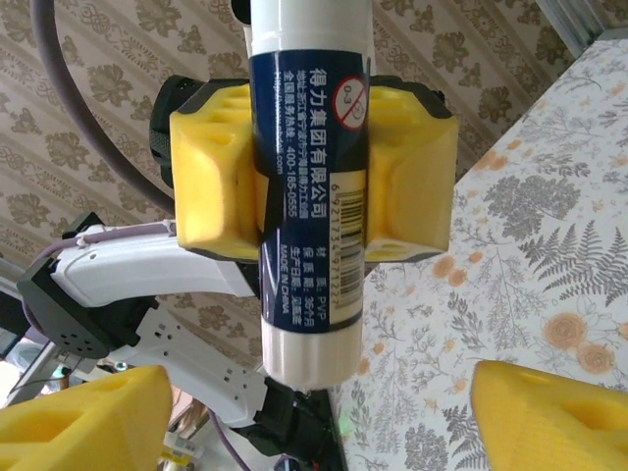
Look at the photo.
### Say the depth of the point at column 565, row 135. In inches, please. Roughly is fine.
It's 22 in away.

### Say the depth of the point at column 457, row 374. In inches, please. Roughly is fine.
It's 18 in away.

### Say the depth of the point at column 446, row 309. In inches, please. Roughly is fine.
It's 21 in away.

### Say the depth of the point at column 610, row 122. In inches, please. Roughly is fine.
It's 20 in away.

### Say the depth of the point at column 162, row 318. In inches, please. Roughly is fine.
It's 17 in away.

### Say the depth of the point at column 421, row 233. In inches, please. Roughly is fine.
It's 3 in away.

